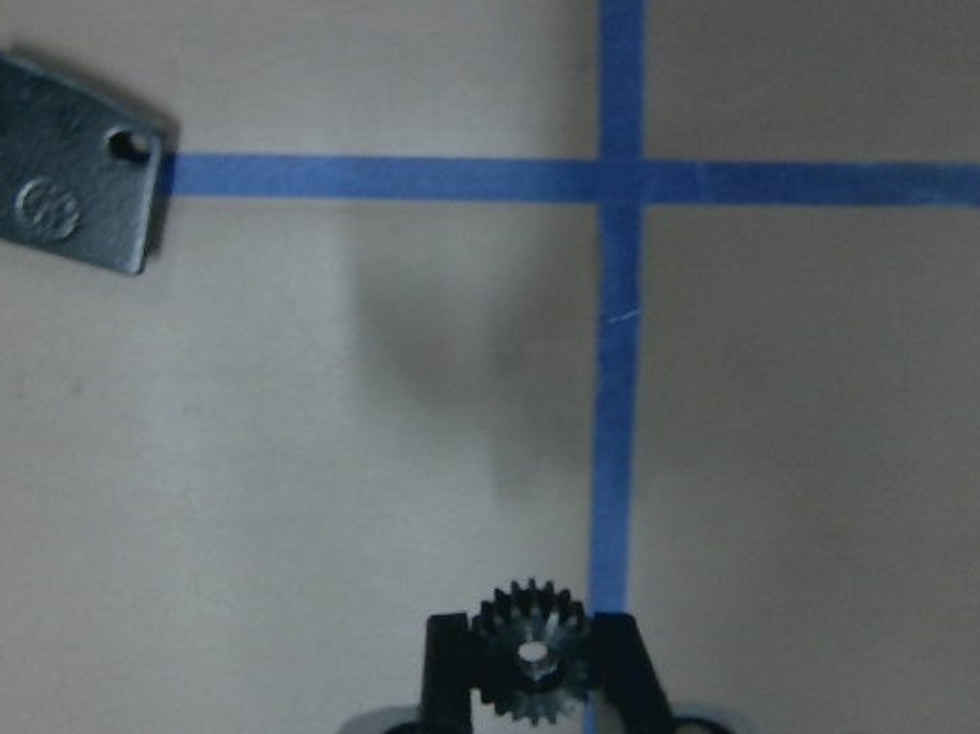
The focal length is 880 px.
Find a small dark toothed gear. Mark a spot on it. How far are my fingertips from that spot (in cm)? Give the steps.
Where the fingertips would meet: pixel (529, 668), depth ≈ 16.0 cm
Small dark toothed gear: pixel (535, 633), depth ≈ 14.7 cm
Ahead = object depth − fingertip depth = 14.7 − 16.0 = -1.3 cm
Right of the fingertips ≈ 0.0 cm
Down from the fingertips ≈ -1.1 cm
Straight-line distance = √(ahead² + right² + down²) = √((-1.3)² + 0.0² + (-1.1)²) = 1.7 cm
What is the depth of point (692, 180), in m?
0.200
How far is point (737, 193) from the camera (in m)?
0.200
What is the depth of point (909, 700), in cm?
23.4
